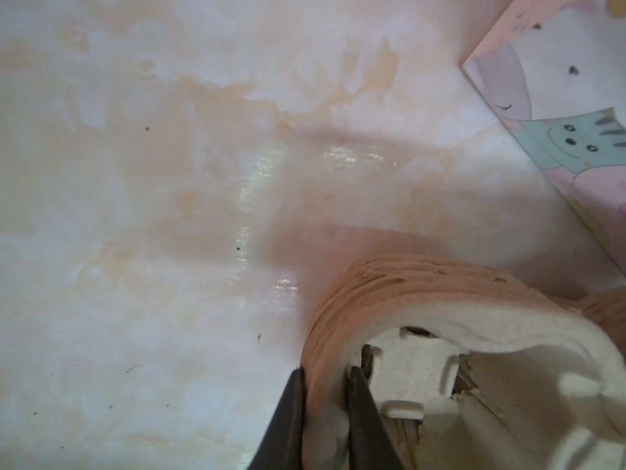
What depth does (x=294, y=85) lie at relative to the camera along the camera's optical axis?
0.404 ft

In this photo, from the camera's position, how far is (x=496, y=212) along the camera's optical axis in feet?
0.468

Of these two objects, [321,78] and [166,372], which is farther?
[166,372]

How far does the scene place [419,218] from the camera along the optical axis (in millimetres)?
142

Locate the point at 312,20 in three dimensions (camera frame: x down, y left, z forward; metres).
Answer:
(-0.090, 0.000, 0.117)

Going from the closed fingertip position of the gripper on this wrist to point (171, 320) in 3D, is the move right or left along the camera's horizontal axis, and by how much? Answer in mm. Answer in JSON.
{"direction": "left", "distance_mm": 83}

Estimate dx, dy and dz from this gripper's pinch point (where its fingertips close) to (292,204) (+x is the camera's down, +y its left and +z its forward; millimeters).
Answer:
(-64, 14, 43)

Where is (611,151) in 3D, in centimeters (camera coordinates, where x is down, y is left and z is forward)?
(-2.9, -11.3, 9.4)

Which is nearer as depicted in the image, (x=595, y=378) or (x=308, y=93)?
(x=595, y=378)

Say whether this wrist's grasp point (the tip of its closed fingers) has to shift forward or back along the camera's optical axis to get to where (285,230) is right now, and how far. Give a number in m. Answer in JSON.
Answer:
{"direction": "forward", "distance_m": 0.046}

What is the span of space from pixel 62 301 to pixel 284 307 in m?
0.118

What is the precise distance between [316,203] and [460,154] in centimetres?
8.0

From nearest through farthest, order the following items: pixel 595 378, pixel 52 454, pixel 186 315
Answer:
1. pixel 595 378
2. pixel 186 315
3. pixel 52 454

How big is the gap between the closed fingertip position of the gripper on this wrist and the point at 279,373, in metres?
0.080

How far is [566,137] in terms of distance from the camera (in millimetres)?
104

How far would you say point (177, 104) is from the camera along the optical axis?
124 millimetres

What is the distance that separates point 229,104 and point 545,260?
194mm

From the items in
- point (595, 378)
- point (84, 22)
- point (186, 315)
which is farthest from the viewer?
point (186, 315)

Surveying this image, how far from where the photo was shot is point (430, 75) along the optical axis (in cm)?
12.4

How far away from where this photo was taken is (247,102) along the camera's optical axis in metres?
0.125

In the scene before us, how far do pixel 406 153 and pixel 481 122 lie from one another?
0.041 m

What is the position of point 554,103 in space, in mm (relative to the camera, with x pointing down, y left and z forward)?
(-47, -93, 96)

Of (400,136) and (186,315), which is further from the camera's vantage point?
(186,315)

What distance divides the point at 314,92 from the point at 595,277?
0.650 feet

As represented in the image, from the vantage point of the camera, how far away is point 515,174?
13.7 cm

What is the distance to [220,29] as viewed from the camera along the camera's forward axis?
11.7cm
